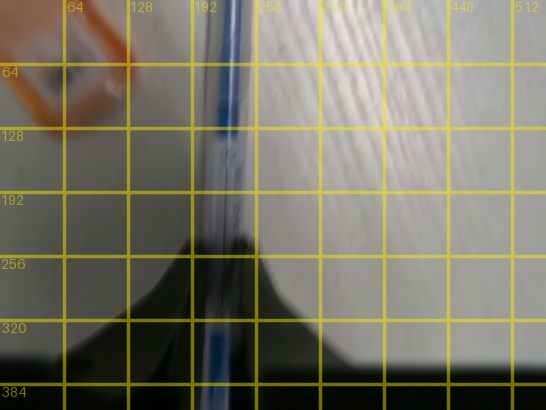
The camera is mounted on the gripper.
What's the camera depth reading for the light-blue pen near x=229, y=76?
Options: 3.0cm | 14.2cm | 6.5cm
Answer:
14.2cm
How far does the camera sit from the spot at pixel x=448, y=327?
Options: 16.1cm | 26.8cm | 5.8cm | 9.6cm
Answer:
16.1cm
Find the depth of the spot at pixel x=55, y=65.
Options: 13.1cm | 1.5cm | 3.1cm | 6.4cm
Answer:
13.1cm
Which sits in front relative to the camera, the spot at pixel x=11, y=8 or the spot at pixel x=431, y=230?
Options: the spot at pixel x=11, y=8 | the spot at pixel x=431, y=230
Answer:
the spot at pixel x=11, y=8
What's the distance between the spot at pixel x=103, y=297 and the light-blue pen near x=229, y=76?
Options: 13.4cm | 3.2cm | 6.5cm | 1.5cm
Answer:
6.5cm
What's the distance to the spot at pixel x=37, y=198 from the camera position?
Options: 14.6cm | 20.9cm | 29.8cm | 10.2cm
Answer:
14.6cm
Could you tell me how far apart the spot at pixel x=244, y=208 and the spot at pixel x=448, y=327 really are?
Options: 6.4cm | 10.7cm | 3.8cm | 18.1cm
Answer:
6.4cm
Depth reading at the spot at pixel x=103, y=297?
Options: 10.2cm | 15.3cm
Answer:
15.3cm
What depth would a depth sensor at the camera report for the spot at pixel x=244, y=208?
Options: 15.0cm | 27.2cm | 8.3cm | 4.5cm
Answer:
15.0cm
